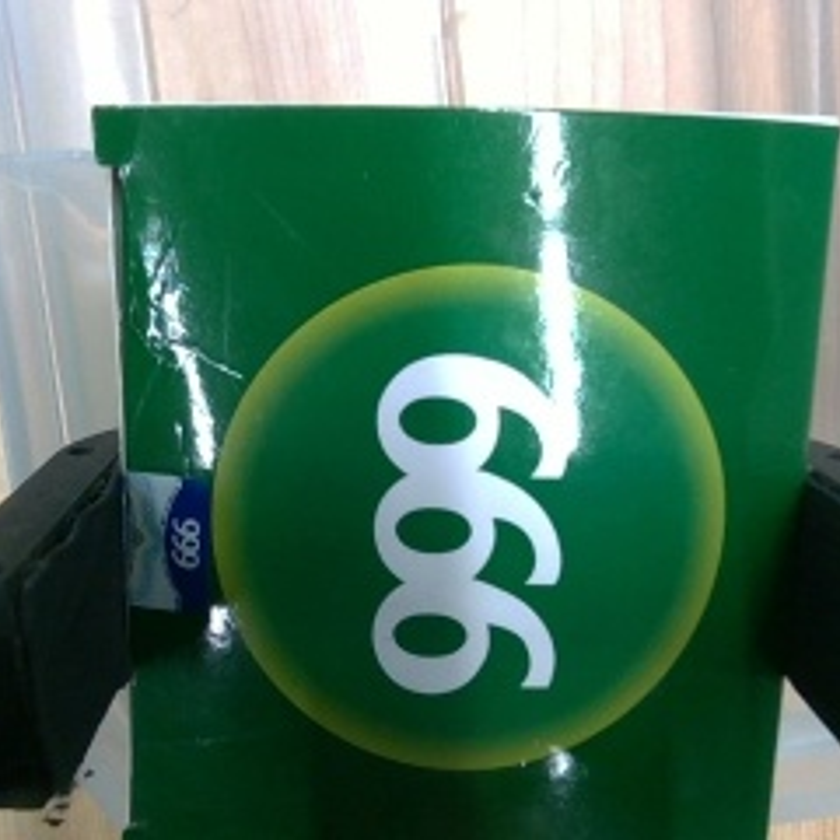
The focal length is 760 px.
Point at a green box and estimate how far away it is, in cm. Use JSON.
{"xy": [477, 488], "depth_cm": 7.6}
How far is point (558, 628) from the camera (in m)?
0.079
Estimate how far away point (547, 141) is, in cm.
7.1
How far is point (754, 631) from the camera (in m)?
0.081
